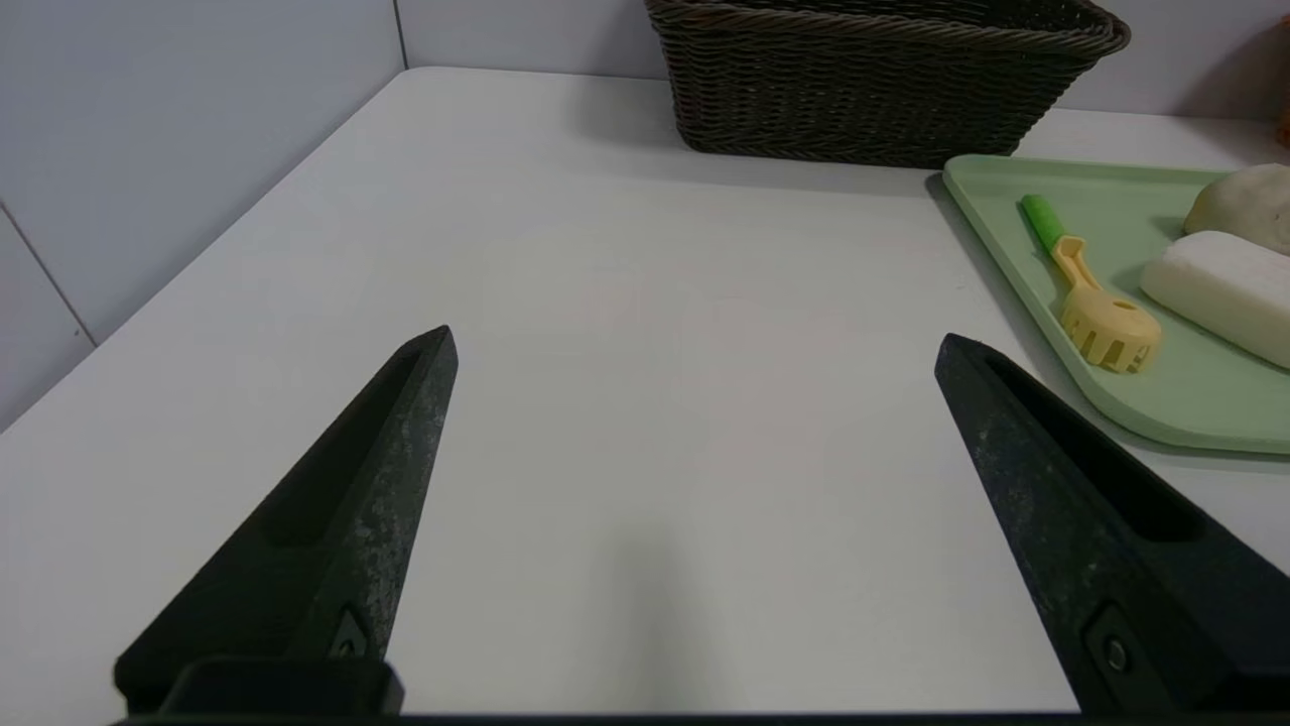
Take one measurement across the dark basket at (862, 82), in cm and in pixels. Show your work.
True size ≈ 24.5 cm
Edges: (671, 84), (1069, 84)
Apparent size = 1069 - 671 = 398 px
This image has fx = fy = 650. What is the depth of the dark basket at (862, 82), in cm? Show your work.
Depth = focal length × true size / apparent size = 650 × 24.5 / 398 = 40.0 cm
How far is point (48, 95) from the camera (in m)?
0.250
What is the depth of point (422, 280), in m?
0.324
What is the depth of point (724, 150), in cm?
45.5
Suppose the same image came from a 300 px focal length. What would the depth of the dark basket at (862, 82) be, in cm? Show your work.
Depth = focal length × true size / apparent size = 300 × 24.5 / 398 = 18.5 cm
